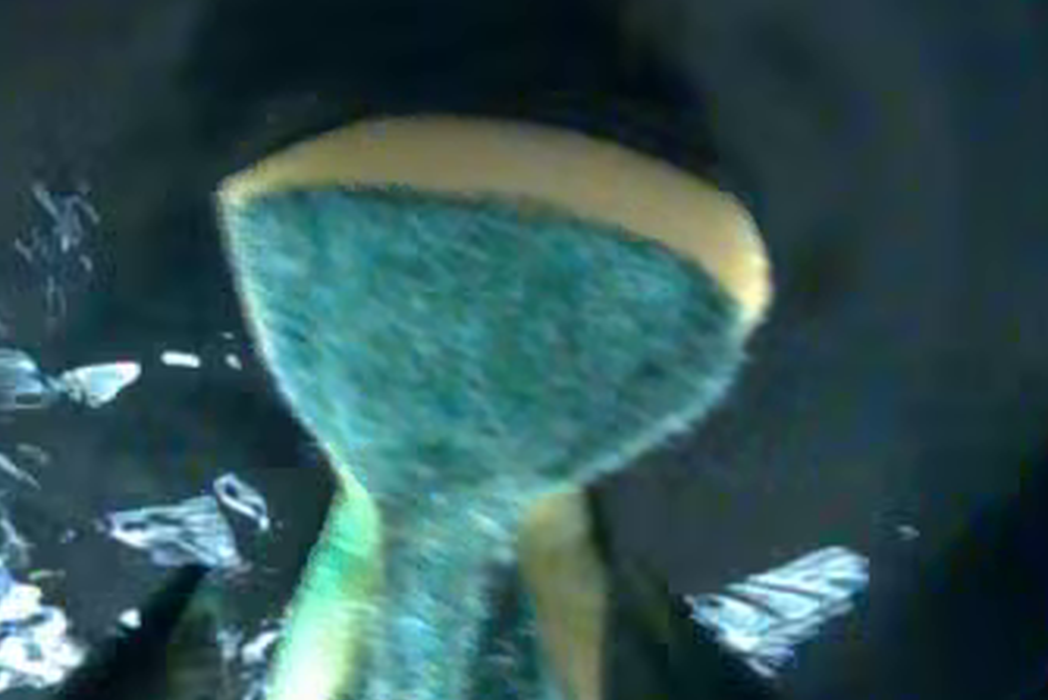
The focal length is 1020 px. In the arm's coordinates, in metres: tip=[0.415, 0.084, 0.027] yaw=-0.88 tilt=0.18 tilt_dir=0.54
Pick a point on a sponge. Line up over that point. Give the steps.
Sponge: at (481, 346)
Where the gripper would land: (408, 604)
Gap right in the image ≈ 0.005 m
Gap up in the image ≈ 0.027 m
Image right, in the arm's axes = (cos(yaw), sin(yaw)) = (cos(-0.88), sin(-0.88)) = (0.637, -0.771)
Image up, in the arm's axes = (-sin(yaw), cos(yaw)) = (0.771, 0.637)
Move = gap right × image right + gap up × image up = 0.005 × (0.637, -0.771) + 0.027 × (0.771, 0.637) = (0.024, 0.013) m
New position = tip + move = (0.415, 0.084) + (0.024, 0.013) = (0.439, 0.097) m
Length of the move = √(0.024² + 0.013²) = 0.027 m
Lined up already (within 0.02 m)? 0.027 ≥ 0.02, so no
